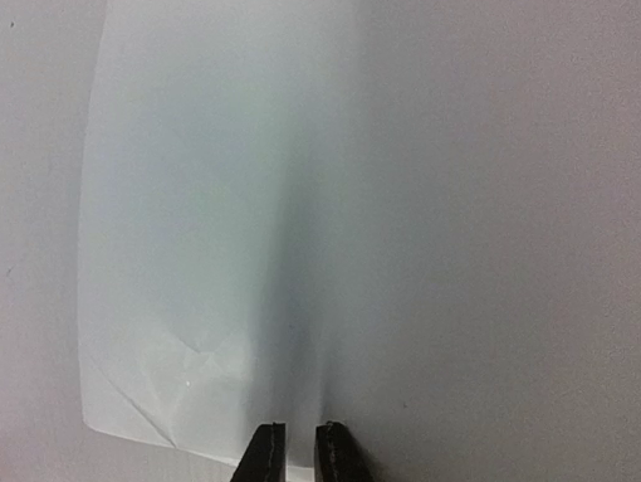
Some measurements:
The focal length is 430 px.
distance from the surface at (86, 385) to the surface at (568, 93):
17.7 centimetres.
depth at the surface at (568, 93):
6.6 centimetres.
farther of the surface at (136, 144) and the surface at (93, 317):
The surface at (93, 317).
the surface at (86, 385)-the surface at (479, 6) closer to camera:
The surface at (479, 6).
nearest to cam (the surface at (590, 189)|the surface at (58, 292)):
The surface at (590, 189).
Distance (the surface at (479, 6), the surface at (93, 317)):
14.5 centimetres.
